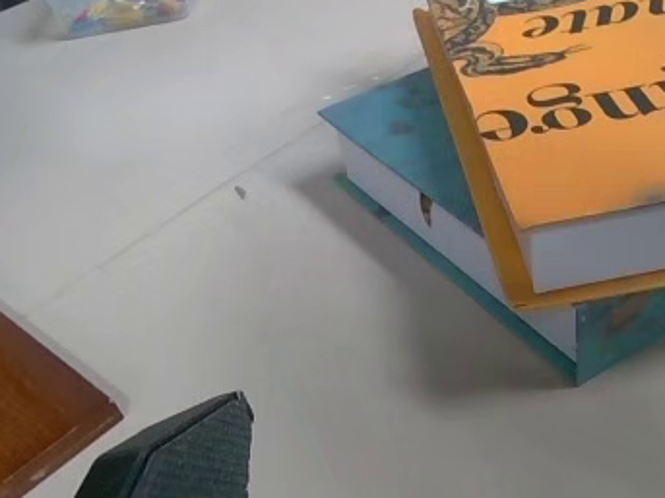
1. Please tell me the depth of pixel (355, 365) as seen from the camera.
A: 53 mm B: 473 mm C: 229 mm D: 111 mm
C
2. So is pixel (377, 243) further from the camera than 120 mm, would you say?
A: No B: Yes
B
3. Need the closer of pixel (363, 221) and pixel (601, 167) to the camera.
A: pixel (363, 221) B: pixel (601, 167)
B
4. Looking at this photo, what's the depth of pixel (623, 289)?
A: 787 mm B: 190 mm C: 1600 mm D: 387 mm
B
5. Which is closest to the camera between pixel (59, 20) and pixel (113, 285)?
A: pixel (113, 285) B: pixel (59, 20)
A
